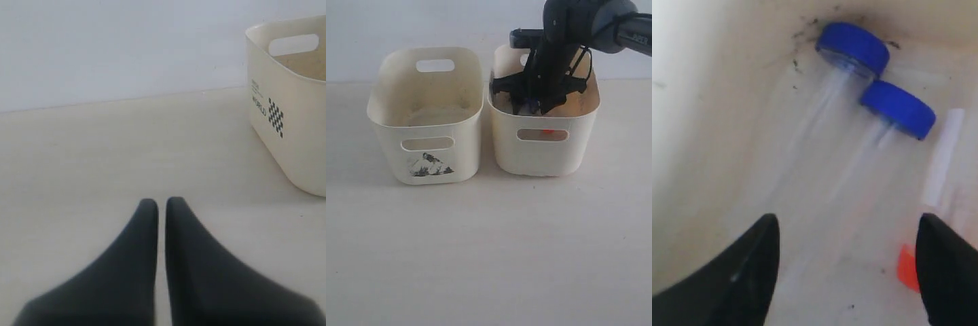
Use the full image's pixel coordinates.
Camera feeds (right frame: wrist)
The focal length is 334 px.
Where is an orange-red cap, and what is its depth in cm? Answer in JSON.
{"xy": [907, 268], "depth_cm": 16.1}
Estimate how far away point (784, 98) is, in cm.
17.2
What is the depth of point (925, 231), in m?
0.108
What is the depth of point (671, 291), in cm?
6.9
